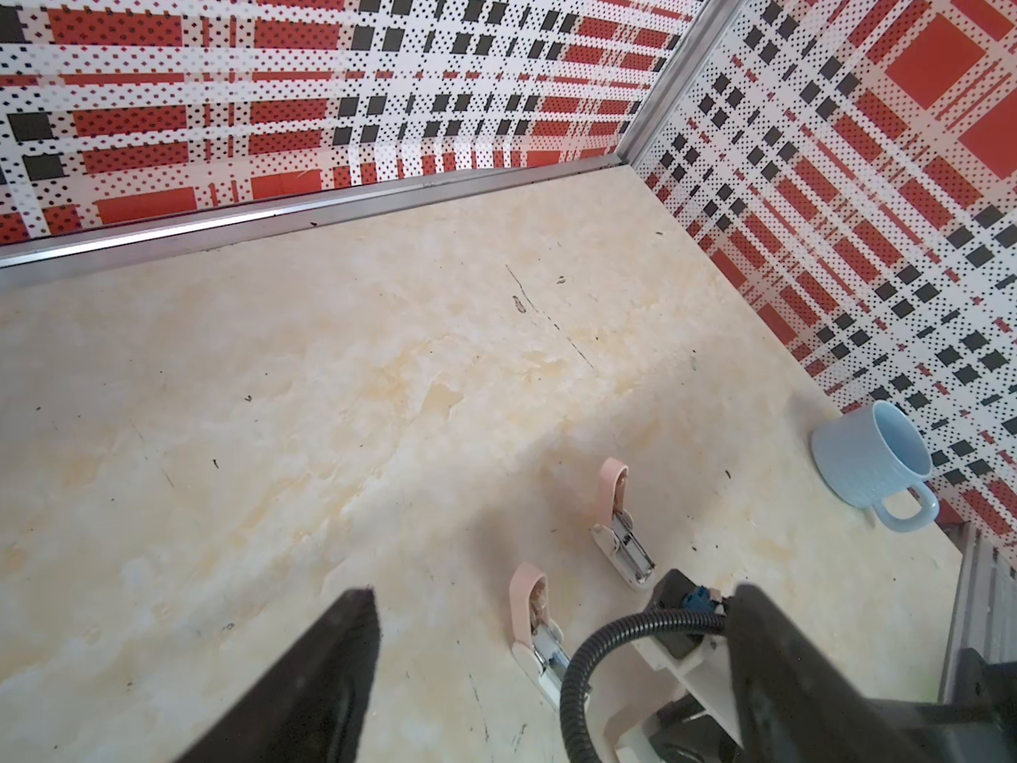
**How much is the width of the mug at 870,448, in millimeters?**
115 mm

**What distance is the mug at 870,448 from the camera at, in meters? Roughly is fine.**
0.56 m

